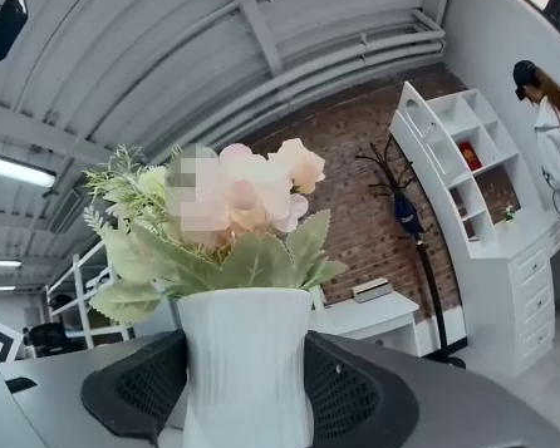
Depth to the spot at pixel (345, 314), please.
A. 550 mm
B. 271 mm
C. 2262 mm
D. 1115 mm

D. 1115 mm

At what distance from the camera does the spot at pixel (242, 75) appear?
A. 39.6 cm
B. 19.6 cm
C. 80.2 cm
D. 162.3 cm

D. 162.3 cm

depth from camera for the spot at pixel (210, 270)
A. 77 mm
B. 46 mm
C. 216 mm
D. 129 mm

A. 77 mm

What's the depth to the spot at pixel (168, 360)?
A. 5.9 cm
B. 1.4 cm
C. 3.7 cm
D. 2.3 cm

A. 5.9 cm

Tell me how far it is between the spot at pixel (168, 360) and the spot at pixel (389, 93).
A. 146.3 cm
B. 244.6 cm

B. 244.6 cm

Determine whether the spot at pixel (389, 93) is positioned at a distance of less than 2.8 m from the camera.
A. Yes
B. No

A. Yes

